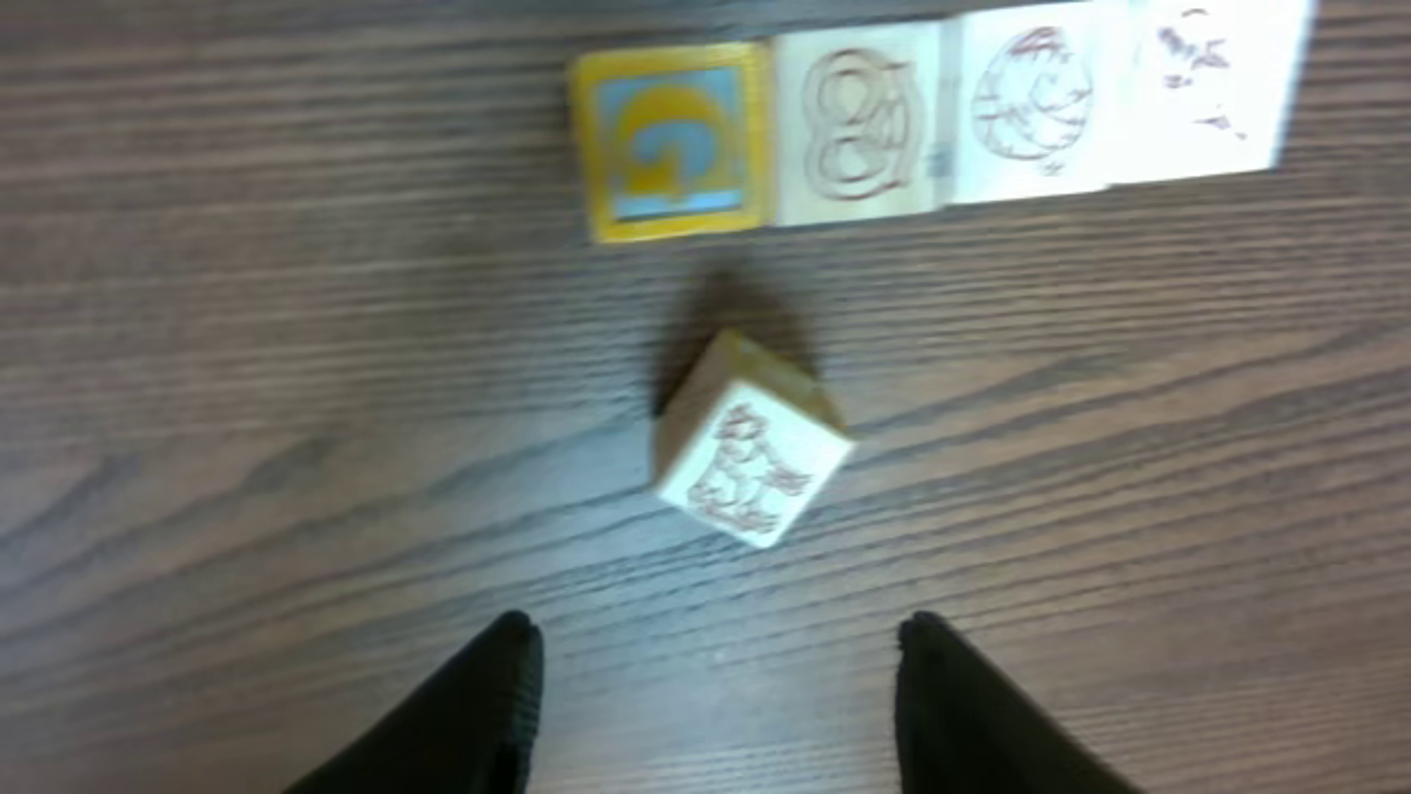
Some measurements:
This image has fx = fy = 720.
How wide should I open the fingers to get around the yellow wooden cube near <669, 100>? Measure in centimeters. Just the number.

3.0

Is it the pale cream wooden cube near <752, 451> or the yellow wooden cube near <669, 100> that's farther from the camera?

pale cream wooden cube

